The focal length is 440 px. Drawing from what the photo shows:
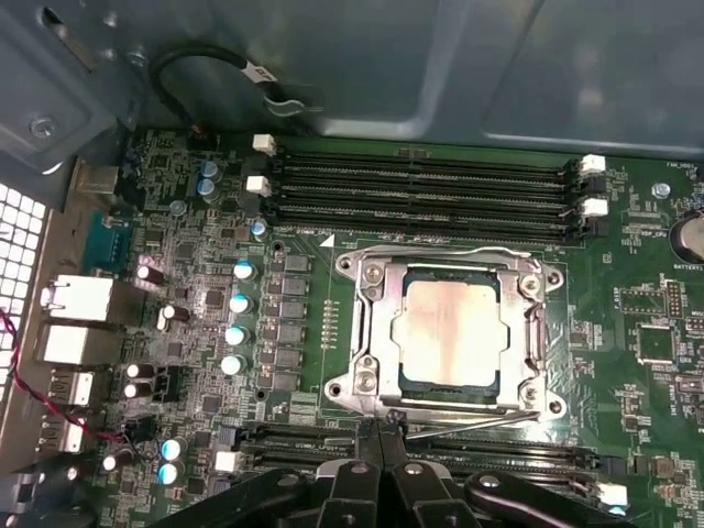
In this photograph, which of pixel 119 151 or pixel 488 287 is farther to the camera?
pixel 119 151

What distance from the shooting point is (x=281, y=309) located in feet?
0.628

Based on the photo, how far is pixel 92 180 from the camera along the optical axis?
185mm

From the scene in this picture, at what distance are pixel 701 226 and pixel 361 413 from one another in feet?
0.577

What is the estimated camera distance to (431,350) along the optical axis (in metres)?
0.185

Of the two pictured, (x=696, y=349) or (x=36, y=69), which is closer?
(x=36, y=69)

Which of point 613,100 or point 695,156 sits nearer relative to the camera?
point 613,100

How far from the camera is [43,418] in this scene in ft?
0.569

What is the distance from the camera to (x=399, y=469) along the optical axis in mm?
111

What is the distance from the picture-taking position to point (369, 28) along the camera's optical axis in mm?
148

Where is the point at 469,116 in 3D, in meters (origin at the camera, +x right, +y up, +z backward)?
(0.052, 0.068, -0.191)

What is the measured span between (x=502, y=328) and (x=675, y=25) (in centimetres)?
12.0

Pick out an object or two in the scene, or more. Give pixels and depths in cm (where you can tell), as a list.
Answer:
- thin lever wire (484, 426)
- cpu (453, 336): 18.6 cm

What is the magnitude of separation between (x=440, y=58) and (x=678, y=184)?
139mm

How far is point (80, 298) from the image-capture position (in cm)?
17.0

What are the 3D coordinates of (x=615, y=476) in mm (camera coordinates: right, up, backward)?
(112, -87, -182)

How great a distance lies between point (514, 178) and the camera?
0.207 meters

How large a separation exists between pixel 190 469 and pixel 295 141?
15.7 cm
